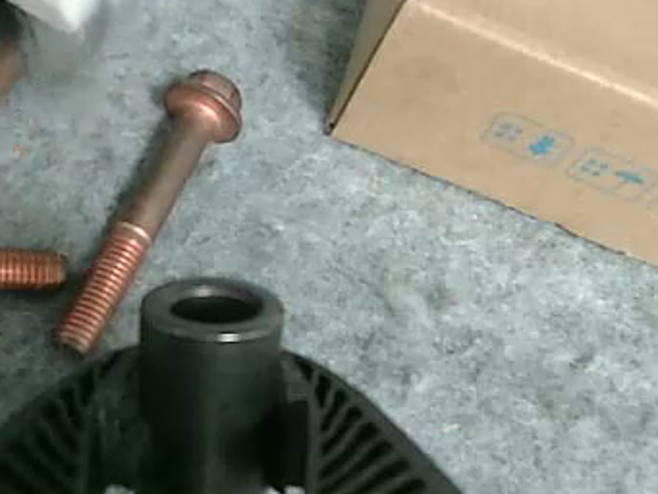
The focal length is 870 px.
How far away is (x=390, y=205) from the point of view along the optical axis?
8.69 inches

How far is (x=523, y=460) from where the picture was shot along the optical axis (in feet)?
0.650

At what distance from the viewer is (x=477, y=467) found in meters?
0.193

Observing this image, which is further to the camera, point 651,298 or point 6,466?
point 651,298

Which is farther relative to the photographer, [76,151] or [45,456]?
[76,151]

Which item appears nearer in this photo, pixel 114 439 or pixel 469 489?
pixel 114 439

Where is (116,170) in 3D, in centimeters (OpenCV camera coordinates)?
(-5.0, -1.8, 20.0)

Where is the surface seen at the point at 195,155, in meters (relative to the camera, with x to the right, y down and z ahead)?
(-0.031, -0.021, 0.199)

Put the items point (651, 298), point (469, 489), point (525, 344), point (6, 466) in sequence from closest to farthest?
point (6, 466)
point (469, 489)
point (525, 344)
point (651, 298)

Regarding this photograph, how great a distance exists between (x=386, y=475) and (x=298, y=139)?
13.2 centimetres

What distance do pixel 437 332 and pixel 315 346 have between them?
3.1 centimetres

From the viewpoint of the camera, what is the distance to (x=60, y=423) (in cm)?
10.6

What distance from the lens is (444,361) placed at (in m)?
0.204

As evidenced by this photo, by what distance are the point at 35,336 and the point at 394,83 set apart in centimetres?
9.8

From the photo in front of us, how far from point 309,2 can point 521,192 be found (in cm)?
8.0

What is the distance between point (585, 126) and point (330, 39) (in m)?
0.076

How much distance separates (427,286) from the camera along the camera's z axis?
0.697 ft

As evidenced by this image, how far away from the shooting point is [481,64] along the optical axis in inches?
7.57

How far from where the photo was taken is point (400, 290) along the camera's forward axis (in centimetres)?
20.9

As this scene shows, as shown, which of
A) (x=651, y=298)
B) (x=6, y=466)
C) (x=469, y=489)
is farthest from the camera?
(x=651, y=298)

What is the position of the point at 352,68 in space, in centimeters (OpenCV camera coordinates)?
(0.6, -4.6, 22.2)

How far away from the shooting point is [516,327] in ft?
0.705
